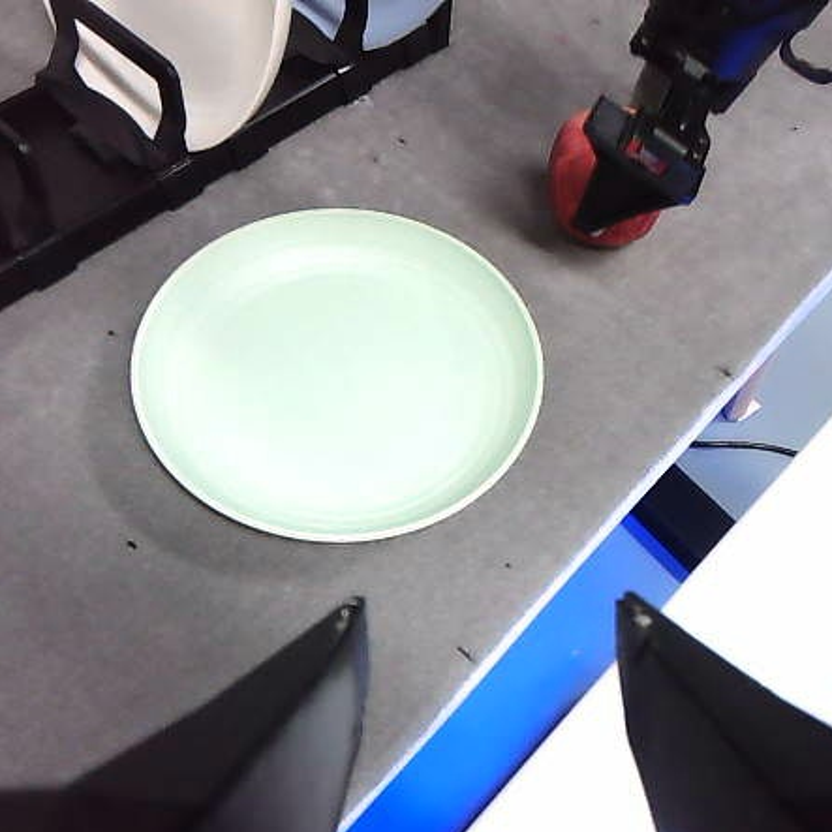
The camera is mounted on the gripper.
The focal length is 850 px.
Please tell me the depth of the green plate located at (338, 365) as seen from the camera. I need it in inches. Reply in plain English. Looking through the camera, the green plate located at (338, 365) is about 17.4 inches away.
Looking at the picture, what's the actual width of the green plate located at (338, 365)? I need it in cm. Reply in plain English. The width of the green plate located at (338, 365) is 19.8 centimeters.
